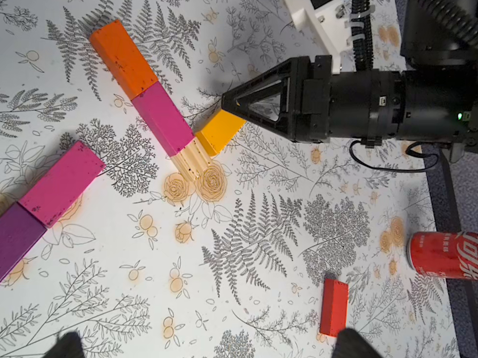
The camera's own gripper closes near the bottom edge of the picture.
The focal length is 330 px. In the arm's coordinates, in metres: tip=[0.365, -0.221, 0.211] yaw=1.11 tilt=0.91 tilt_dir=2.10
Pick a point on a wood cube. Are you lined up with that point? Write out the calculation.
Wood cube: at (190, 162)
Where the gripper would land if lowered vertically: (60, 285)
Gap right in the image ≈ 0.102 m
Gap up in the image ≈ 0.098 m
Image right, in the arm's axes = (cos(yaw), sin(yaw)) = (cos(1.11), sin(1.11)) = (0.445, 0.896)
Image up, in the arm's axes = (-sin(yaw), cos(yaw)) = (-0.896, 0.445)
Move = gap right × image right + gap up × image up = 0.102 × (0.445, 0.896) + 0.098 × (-0.896, 0.445) = (-0.042, 0.135) m
Goal = tip + move = (0.365, -0.221) + (-0.042, 0.135) = (0.323, -0.086) m
Length of the move = √((-0.042)² + 0.135²) = 0.141 m
Lined up (within 0.02 m)? 0.141 ≥ 0.02, so no
